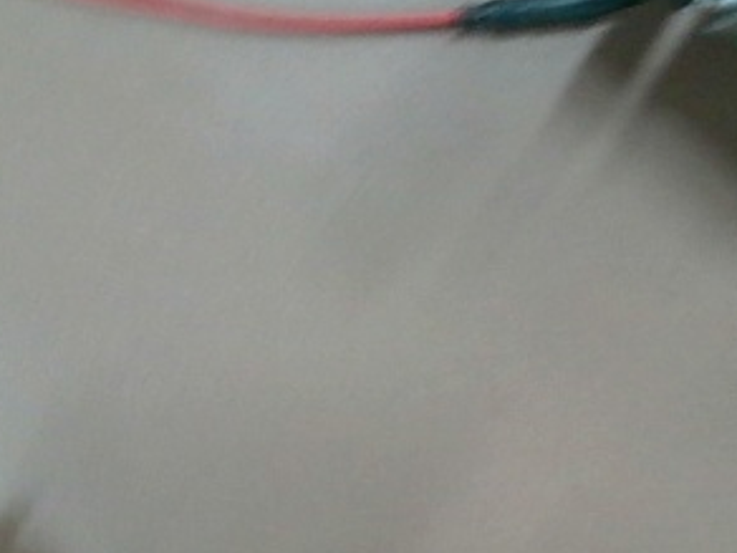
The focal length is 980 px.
The spot at x=455, y=425 and the spot at x=599, y=294: distance (centimeters)? 6.1
How far does the camera sit from the spot at x=347, y=127 (centimeters)? 29.8
How far into the scene is the spot at x=460, y=496, counting from the camera (centimeters)? 31.1
